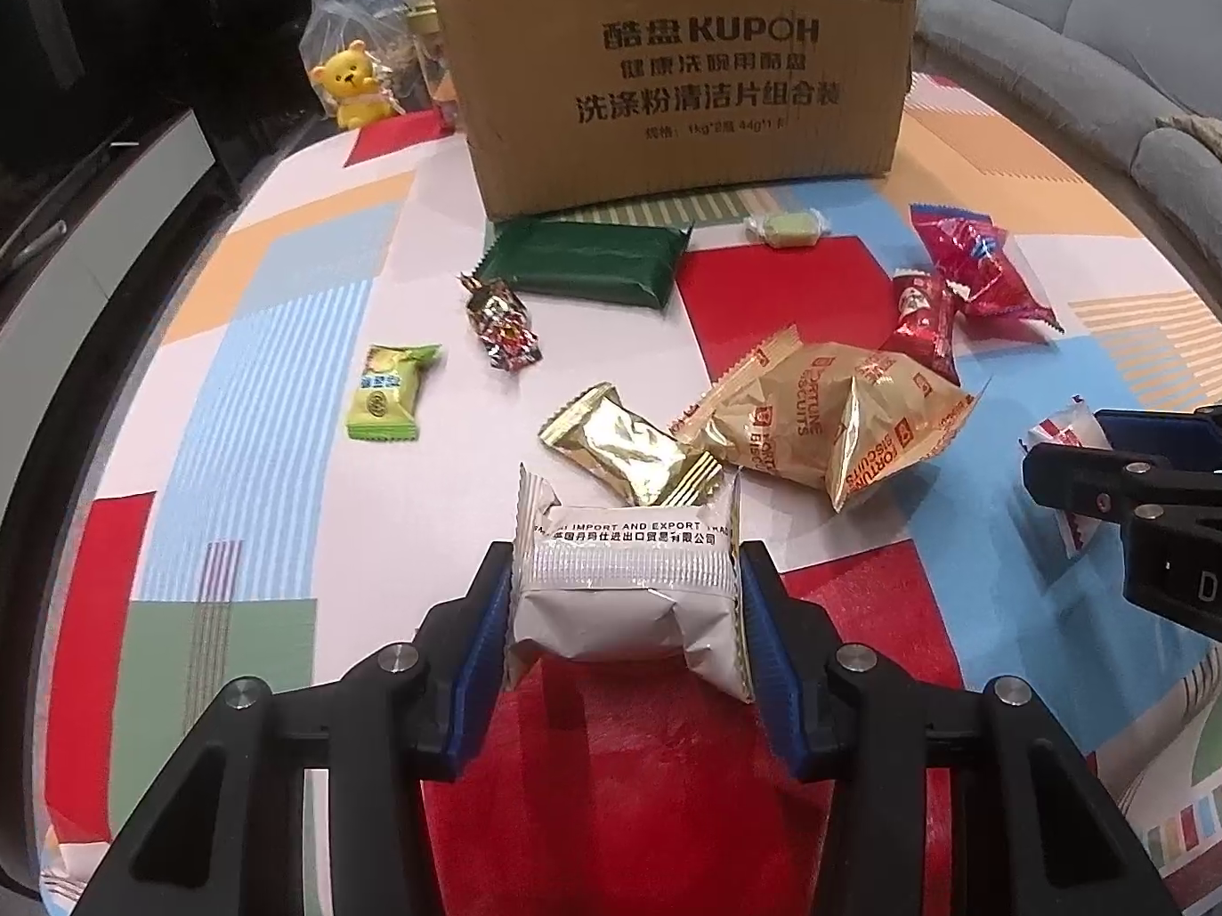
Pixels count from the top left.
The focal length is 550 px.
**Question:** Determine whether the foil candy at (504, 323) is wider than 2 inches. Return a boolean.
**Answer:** false

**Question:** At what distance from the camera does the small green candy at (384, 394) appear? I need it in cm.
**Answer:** 18.8 centimeters

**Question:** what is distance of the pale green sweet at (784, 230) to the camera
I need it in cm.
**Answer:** 23.4 centimeters

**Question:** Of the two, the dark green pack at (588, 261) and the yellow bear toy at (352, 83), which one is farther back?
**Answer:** the yellow bear toy

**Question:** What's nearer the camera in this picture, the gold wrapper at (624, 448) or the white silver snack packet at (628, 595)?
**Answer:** the white silver snack packet

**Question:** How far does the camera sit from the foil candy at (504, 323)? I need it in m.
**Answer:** 0.201 meters

